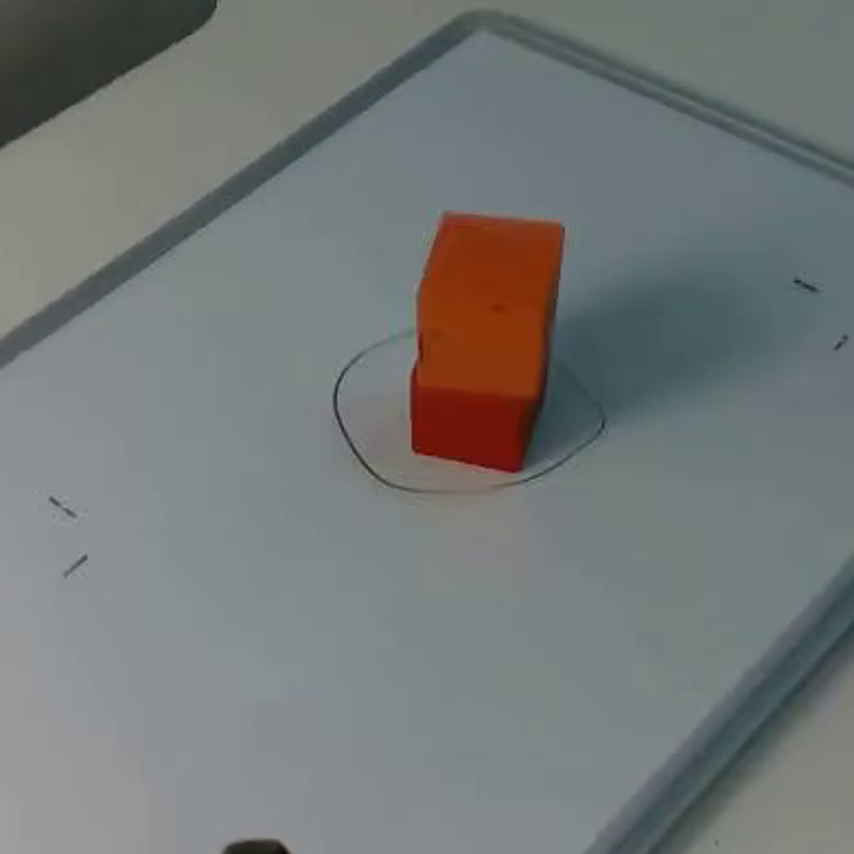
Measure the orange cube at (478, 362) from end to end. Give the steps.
Physical size ≈ 10.8 cm
Endpoints: (465, 460), (498, 217)
Apparent size = √((498 - 465)² + (460 - 217)²) = 245 px
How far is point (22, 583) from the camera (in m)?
0.57
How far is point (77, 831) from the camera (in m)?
0.50
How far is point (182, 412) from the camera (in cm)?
62.7
